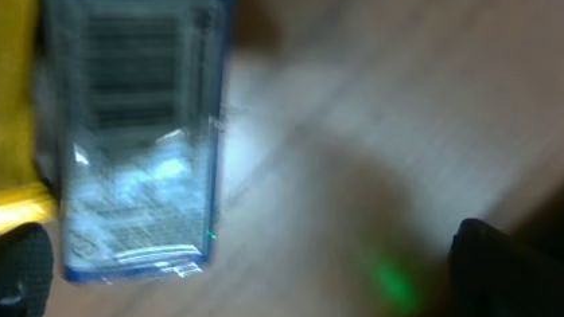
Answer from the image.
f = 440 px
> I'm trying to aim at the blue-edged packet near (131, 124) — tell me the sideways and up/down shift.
0.025 metres to the left, 0.025 metres up
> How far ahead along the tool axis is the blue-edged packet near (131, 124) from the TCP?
0.013 metres
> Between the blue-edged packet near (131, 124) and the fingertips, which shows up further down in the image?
the fingertips
